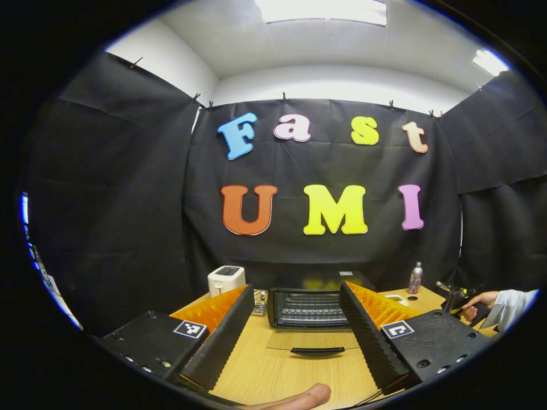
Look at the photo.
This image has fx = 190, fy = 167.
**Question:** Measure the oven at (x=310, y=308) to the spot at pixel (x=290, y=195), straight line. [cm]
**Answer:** 60.9 centimeters

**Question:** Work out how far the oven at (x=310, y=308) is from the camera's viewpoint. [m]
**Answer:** 0.552 meters

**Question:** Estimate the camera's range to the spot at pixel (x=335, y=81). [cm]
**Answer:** 116.9 centimeters

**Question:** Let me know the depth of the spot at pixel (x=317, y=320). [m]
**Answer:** 0.465 meters

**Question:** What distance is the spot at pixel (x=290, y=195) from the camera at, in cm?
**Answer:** 92.0 centimeters

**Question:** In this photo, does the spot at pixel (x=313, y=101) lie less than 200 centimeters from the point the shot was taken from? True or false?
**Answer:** true

